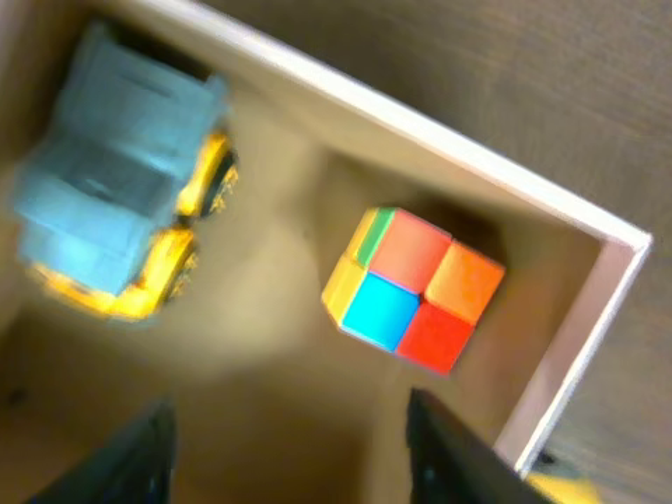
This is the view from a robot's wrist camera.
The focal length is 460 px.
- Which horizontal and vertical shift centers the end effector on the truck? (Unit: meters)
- left: 0.049 metres, up: 0.034 metres
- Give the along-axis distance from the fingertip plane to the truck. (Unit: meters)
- 0.072 metres
